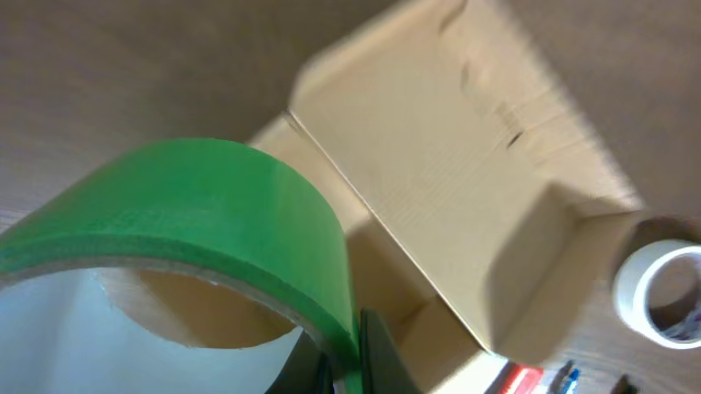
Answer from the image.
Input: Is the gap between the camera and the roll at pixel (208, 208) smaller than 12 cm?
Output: Yes
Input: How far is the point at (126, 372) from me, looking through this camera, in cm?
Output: 11.4 cm
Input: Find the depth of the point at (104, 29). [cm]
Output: 28.4 cm
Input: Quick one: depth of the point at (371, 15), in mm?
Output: 289 mm
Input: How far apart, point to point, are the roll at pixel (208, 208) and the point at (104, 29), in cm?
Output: 29.9 cm
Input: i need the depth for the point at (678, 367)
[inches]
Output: 12.9 in
